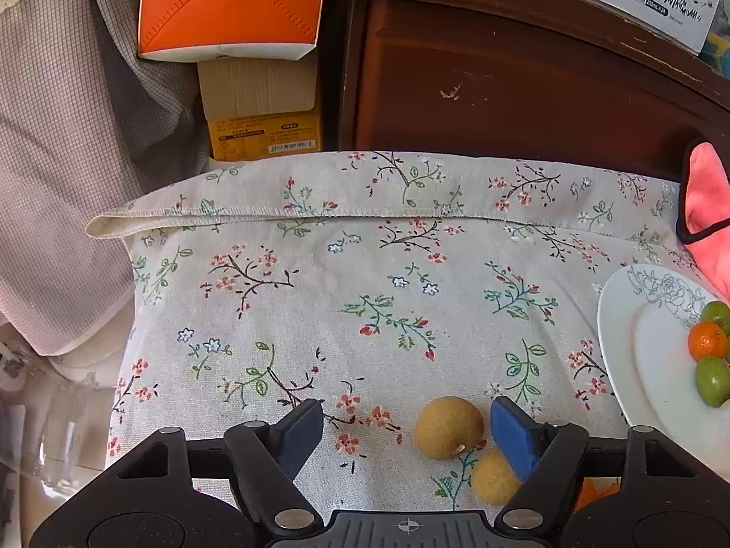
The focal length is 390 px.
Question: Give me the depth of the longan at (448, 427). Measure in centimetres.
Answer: Looking through the camera, the longan at (448, 427) is about 15.7 cm away.

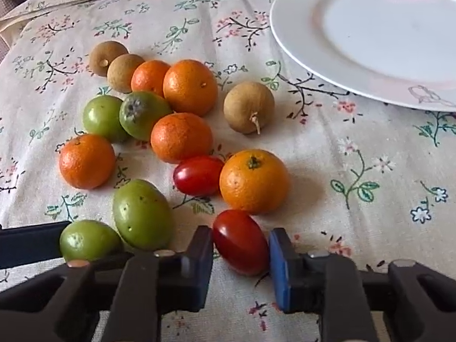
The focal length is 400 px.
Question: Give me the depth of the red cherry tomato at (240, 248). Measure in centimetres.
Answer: Looking through the camera, the red cherry tomato at (240, 248) is about 14.4 cm away.

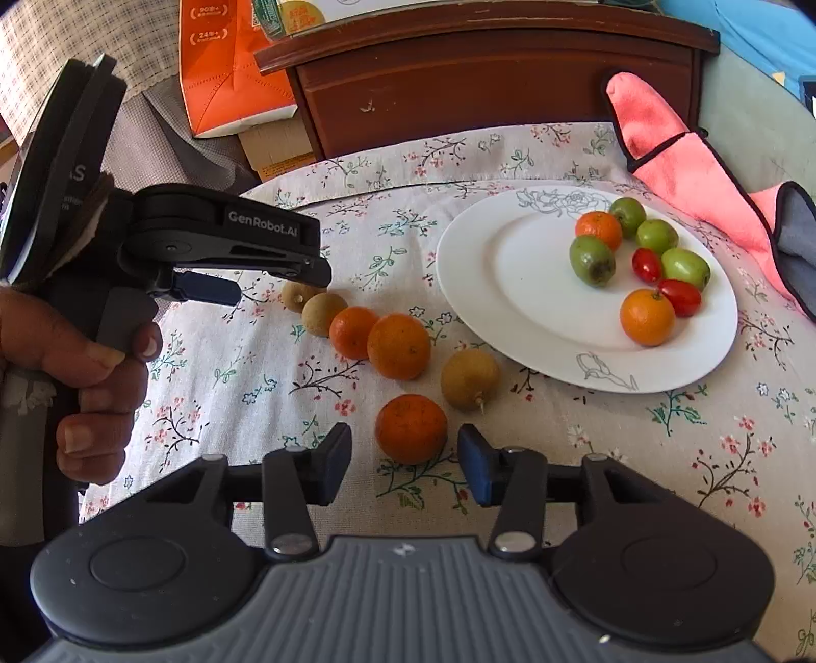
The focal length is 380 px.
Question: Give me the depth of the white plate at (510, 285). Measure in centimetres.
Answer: Looking through the camera, the white plate at (510, 285) is about 22.5 cm away.

